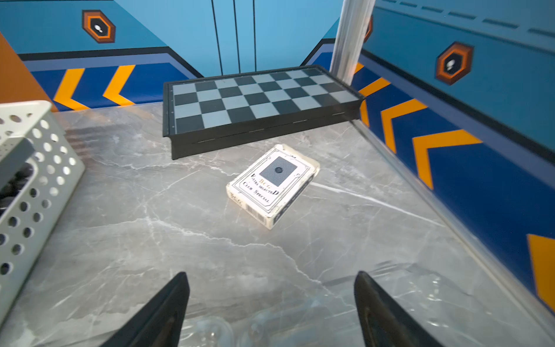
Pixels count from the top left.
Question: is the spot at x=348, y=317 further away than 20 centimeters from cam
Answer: no

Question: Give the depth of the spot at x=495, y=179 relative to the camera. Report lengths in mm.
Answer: roughly 234 millimeters

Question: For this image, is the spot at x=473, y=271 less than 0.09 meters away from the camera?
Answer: no

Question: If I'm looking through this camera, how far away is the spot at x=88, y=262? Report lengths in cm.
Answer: roughly 17.2 centimeters

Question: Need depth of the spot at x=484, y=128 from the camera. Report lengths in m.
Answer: roughly 0.236 meters

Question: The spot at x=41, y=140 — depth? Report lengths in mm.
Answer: roughly 176 millimeters

